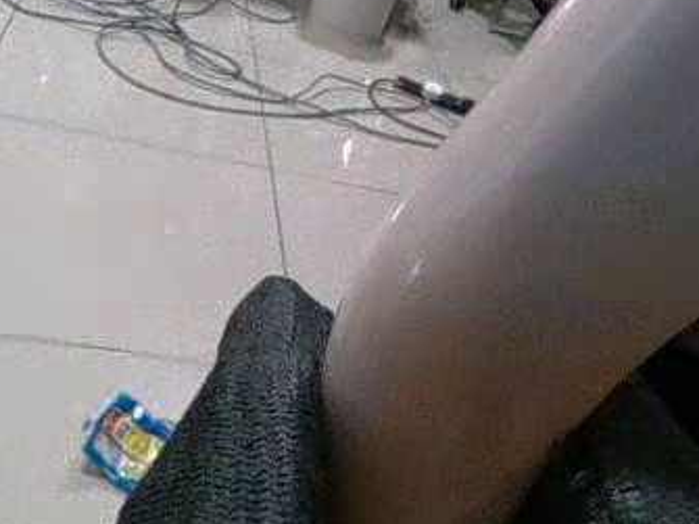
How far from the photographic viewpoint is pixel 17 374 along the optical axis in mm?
998

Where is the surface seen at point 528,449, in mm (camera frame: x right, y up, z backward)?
(14, -15, -67)

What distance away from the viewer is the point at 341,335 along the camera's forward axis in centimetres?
7.3

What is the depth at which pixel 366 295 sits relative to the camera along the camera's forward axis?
70 mm

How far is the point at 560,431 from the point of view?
6.7 cm

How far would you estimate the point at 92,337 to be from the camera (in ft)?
3.563

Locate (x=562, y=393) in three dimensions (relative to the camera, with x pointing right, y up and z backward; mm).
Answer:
(16, -10, -64)

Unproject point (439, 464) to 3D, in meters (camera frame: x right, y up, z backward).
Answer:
(0.007, -0.016, -0.068)

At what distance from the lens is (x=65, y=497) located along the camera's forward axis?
2.911 ft

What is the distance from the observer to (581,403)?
0.065 metres

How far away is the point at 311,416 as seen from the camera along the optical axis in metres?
0.069

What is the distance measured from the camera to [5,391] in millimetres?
972
